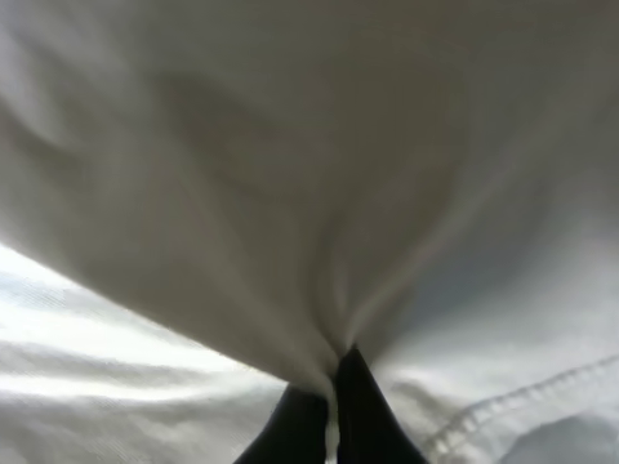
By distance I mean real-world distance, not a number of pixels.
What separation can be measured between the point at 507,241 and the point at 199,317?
5.9cm

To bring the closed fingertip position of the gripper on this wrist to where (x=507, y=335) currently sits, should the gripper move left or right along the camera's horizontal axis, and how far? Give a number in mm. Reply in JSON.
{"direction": "right", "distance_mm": 39}

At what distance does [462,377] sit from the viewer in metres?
0.098

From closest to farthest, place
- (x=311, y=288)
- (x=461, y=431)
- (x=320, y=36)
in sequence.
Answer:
(x=320, y=36), (x=311, y=288), (x=461, y=431)

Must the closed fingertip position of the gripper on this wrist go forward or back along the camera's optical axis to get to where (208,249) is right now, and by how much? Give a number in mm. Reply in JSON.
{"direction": "back", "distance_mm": 23}

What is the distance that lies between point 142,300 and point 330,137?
45 mm

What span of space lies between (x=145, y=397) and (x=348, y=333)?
0.157 feet

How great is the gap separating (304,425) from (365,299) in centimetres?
2.7

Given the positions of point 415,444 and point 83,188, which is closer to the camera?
point 83,188

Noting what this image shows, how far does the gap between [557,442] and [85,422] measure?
12.9 cm

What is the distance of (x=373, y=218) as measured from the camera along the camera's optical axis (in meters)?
0.069

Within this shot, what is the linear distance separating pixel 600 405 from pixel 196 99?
0.412 feet

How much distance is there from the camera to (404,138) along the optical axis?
61 mm

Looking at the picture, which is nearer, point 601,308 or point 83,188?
point 83,188

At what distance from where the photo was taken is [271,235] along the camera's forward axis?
70 millimetres

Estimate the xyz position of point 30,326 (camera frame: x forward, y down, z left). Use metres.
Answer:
(0.079, 0.018, 0.052)

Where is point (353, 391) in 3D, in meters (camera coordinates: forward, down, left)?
(0.073, 0.028, -0.008)

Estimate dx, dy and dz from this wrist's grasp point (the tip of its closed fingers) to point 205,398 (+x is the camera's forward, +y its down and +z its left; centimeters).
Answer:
(0.1, 0.4, 2.8)

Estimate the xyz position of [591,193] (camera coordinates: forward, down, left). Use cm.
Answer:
(6.8, -0.6, -4.8)

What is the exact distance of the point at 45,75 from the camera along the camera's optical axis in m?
0.054

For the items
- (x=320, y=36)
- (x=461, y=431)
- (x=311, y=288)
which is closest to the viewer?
(x=320, y=36)

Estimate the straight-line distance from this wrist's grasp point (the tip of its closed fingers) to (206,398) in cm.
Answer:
2.8

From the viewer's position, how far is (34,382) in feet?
0.293

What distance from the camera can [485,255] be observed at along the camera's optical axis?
0.247ft

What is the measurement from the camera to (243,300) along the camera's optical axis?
7.9 centimetres

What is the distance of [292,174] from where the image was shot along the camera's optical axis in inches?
2.52

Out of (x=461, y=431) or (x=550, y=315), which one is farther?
(x=461, y=431)
